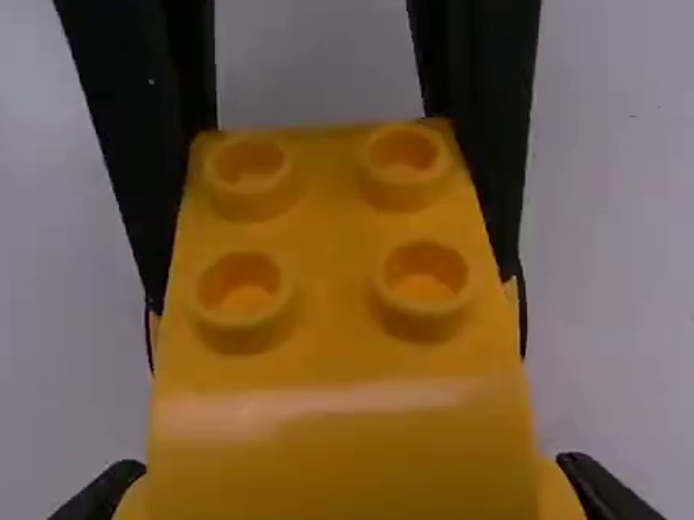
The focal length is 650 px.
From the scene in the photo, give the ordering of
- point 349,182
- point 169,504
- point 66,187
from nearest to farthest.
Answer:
1. point 169,504
2. point 349,182
3. point 66,187

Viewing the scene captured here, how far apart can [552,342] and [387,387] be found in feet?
0.242

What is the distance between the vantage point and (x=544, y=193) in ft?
0.512

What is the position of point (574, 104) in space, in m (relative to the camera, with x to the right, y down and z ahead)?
(0.063, -0.043, 0.179)

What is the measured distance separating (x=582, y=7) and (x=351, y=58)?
3.25 inches

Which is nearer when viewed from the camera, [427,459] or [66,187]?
[427,459]

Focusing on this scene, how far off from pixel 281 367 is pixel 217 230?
0.020 m

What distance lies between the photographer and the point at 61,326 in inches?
5.29

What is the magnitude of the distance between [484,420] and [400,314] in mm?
14

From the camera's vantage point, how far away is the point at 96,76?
7.7 cm

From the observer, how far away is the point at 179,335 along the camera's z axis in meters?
0.069

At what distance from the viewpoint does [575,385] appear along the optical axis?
0.123m

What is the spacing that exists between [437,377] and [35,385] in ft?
0.303

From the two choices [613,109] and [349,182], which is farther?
[613,109]

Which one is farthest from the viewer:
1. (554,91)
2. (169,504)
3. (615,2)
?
(615,2)

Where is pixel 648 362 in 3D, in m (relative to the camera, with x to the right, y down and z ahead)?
(0.059, 0.020, 0.125)

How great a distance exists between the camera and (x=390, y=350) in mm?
68

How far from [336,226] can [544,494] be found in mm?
40

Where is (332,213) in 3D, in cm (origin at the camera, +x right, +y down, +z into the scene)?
(-0.2, -0.6, 7.9)

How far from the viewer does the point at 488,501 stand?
0.207 ft

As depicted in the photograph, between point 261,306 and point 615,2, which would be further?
point 615,2

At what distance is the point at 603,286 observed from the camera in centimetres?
13.8

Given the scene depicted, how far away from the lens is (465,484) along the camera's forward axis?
6.3cm
